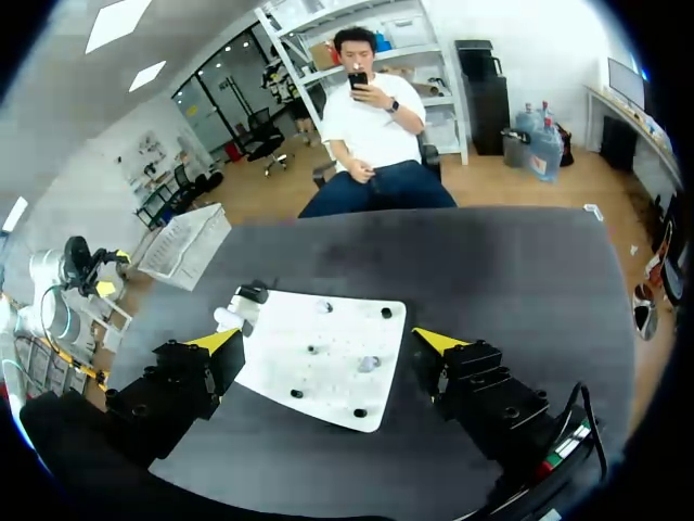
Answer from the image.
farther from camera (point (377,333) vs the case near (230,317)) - The case near (230,317)
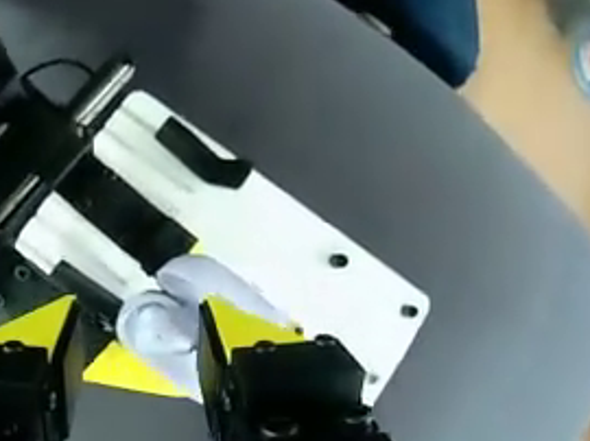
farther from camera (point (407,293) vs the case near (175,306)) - Point (407,293)
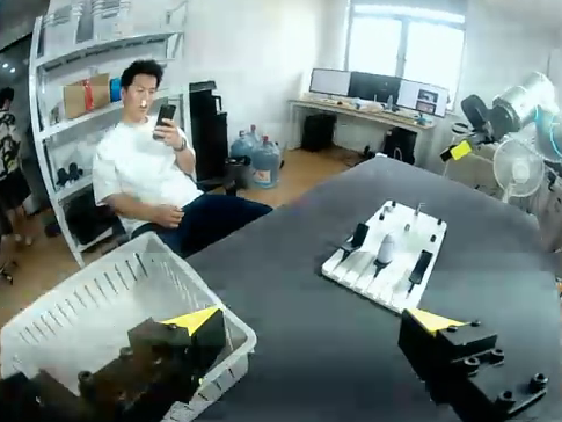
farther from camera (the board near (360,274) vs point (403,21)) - Point (403,21)
